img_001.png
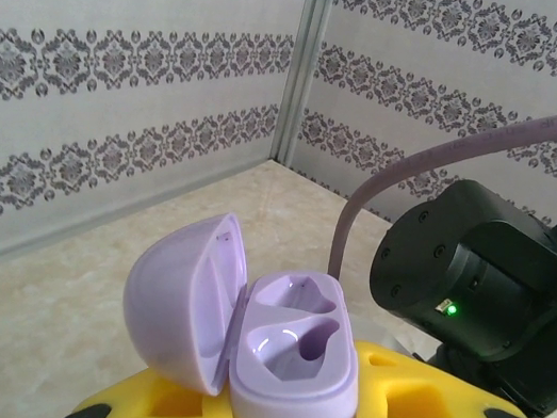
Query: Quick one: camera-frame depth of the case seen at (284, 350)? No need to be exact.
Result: It's roughly 0.08 metres from the lens.
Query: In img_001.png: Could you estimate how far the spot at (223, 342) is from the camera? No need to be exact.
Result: Maybe 0.07 metres.
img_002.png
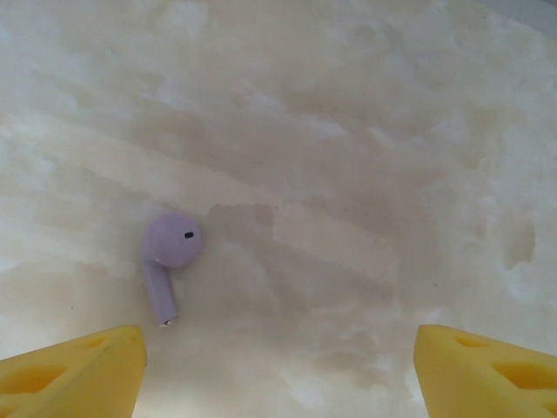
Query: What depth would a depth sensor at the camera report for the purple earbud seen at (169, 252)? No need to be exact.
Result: It's 0.11 metres away.
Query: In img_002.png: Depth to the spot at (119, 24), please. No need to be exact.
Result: Its depth is about 0.11 metres.
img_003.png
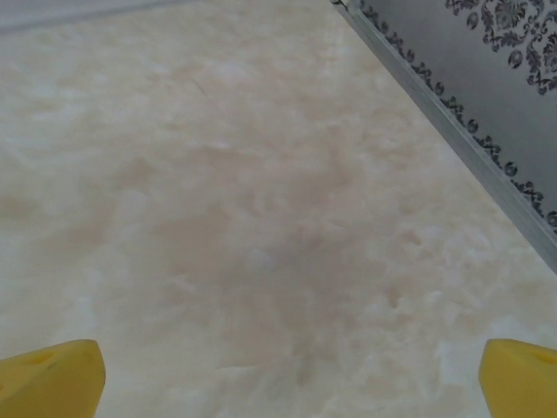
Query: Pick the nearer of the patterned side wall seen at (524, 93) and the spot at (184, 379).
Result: The spot at (184, 379).
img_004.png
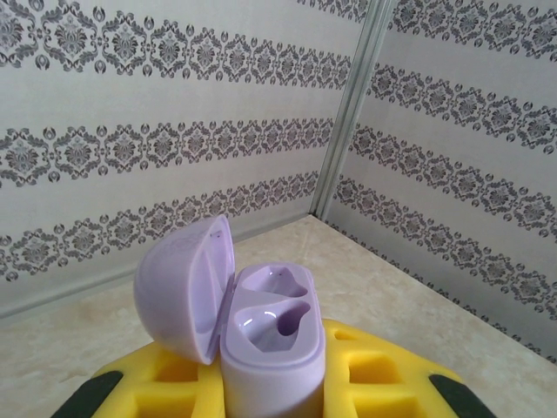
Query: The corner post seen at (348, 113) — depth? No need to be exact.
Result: 0.79 metres.
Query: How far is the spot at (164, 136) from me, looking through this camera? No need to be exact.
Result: 0.51 metres, roughly.
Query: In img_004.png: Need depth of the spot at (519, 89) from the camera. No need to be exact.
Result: Somewhere near 0.58 metres.
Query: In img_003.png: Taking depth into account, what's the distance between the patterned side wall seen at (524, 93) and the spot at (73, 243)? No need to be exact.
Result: 0.37 metres
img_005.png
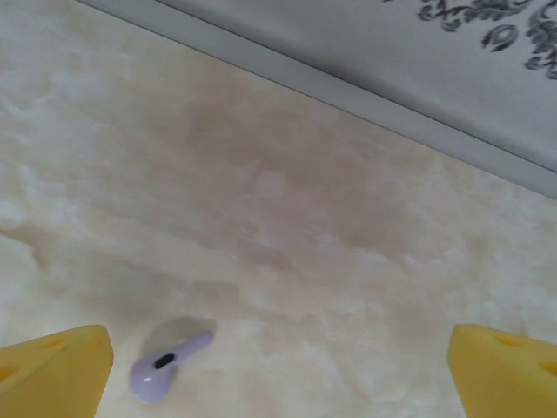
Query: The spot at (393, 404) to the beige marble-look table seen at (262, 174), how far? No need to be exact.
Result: Close to 0.12 metres.
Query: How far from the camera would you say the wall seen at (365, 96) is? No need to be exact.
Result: It's 0.19 metres away.
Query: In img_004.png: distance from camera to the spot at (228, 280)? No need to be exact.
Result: Maybe 0.09 metres.
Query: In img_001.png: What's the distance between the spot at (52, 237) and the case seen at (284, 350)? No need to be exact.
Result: About 0.55 metres.
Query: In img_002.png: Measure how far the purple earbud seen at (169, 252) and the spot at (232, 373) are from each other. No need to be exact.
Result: ~0.04 metres
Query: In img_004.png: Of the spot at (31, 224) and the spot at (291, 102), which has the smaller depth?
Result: Closer: the spot at (31, 224)
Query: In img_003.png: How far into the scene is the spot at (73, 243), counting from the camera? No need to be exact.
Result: 0.26 metres from the camera.
